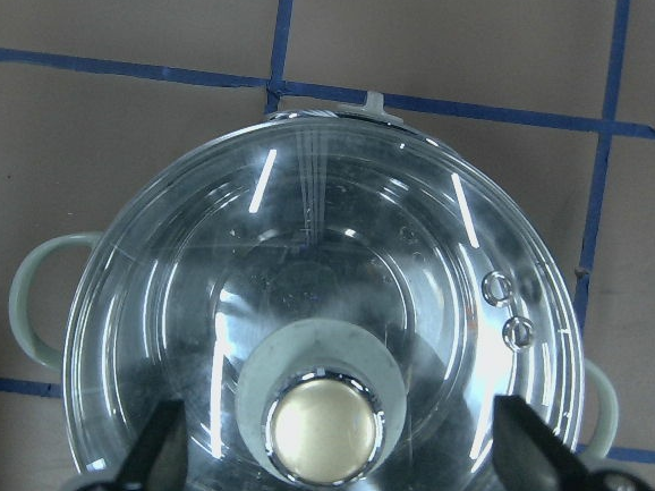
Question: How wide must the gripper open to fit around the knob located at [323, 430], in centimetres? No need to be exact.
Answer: Around 4 cm

